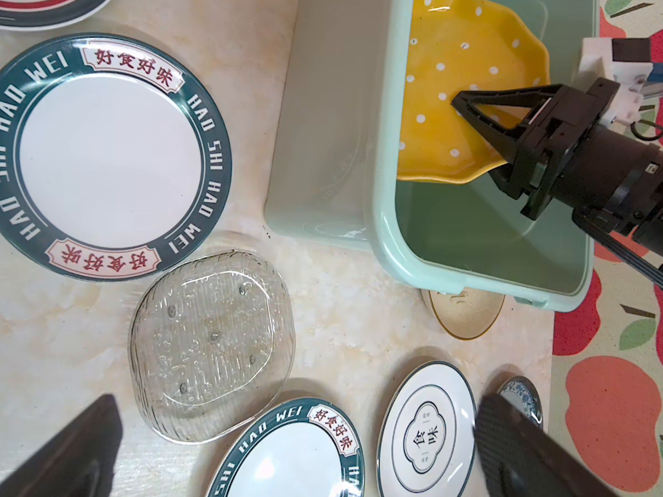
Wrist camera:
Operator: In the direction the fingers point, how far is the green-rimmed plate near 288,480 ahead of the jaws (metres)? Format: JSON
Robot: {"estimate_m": 0.150}
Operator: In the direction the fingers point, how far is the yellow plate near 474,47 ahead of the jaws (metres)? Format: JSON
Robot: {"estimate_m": 0.302}
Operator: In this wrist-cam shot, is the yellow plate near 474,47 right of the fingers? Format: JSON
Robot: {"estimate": true}
